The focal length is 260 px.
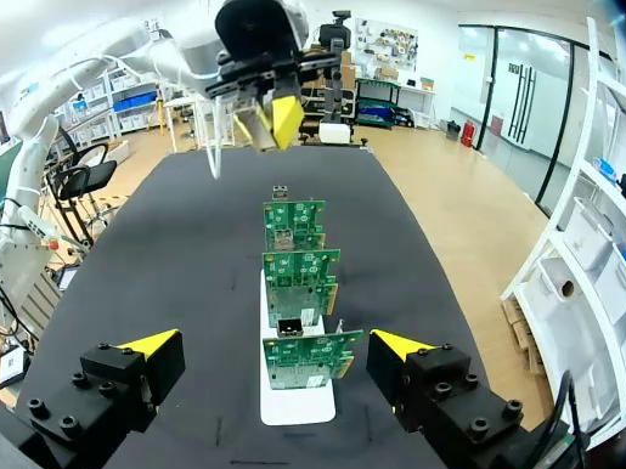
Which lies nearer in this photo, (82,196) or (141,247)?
(141,247)

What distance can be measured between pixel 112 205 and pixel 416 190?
2769 millimetres

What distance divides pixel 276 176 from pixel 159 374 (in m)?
0.582

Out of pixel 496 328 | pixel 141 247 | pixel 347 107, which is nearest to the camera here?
pixel 141 247

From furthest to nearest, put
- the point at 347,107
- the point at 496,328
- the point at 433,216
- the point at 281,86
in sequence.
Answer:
the point at 347,107, the point at 433,216, the point at 496,328, the point at 281,86

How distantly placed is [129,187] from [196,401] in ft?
8.477

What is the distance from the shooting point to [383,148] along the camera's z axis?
9.601ft

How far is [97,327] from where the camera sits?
0.265 meters

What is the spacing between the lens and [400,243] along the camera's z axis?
0.445 m

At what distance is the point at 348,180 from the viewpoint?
61.4cm

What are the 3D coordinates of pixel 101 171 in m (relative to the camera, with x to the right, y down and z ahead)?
(-1.442, -0.461, 1.296)

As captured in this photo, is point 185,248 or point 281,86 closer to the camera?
point 281,86

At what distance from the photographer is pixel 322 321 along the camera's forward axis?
1.016 feet

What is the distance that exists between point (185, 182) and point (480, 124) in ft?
14.870

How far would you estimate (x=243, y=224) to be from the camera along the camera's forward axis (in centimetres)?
47.0

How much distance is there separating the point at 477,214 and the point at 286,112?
2.349 m

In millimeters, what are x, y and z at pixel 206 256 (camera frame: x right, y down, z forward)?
(-176, 37, 400)

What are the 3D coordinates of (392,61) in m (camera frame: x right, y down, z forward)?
(1.383, -2.864, 3.416)

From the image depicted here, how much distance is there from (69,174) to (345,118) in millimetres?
3255

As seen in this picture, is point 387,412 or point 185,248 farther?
point 185,248

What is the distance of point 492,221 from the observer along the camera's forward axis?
1919mm

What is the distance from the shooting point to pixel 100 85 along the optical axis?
285.4 cm

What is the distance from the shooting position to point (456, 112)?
3803mm
